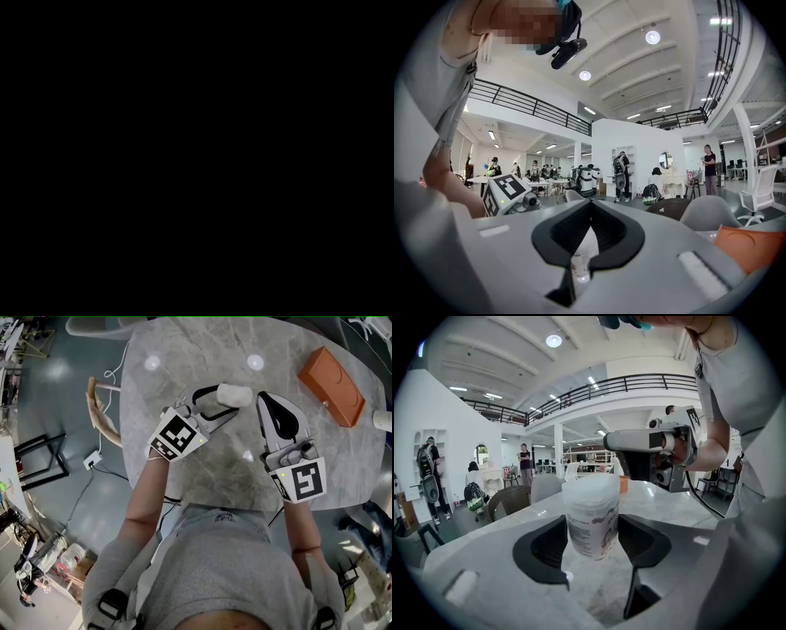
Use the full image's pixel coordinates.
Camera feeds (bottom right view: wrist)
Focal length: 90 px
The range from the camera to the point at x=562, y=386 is 4709 millimetres.
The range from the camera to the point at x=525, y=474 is 2549 millimetres.
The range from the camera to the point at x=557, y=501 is 381 millimetres.
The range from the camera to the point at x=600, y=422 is 3540 millimetres.
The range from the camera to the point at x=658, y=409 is 2084 millimetres.
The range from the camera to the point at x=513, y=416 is 3406 millimetres.
